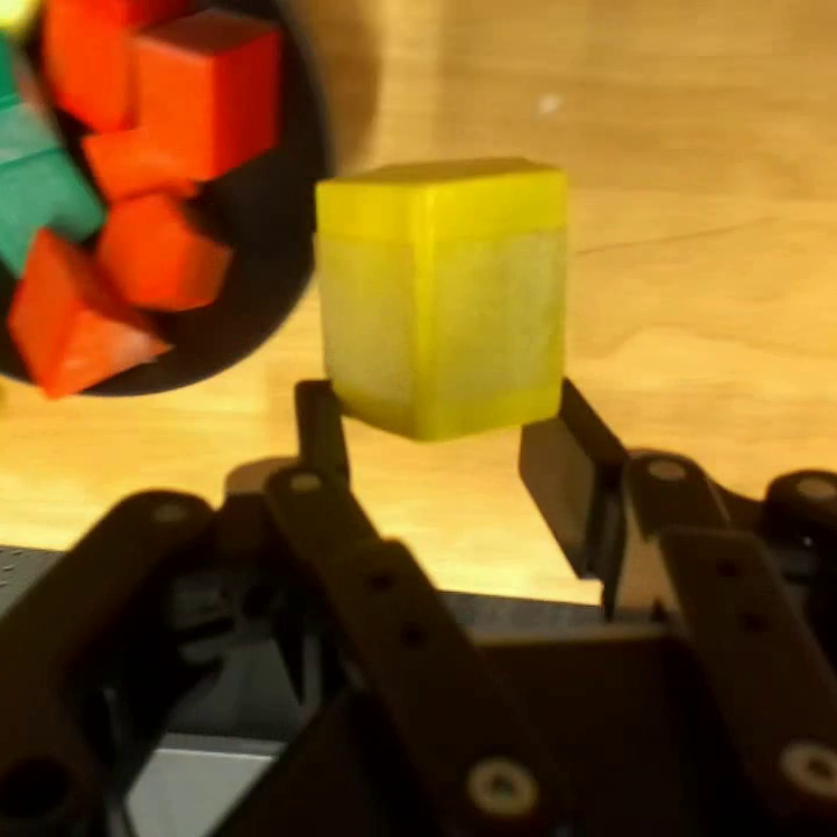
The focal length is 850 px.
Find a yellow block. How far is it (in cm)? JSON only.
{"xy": [444, 305], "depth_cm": 13.8}
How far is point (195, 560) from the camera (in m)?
0.11
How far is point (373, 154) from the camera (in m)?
0.29
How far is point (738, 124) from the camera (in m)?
0.27
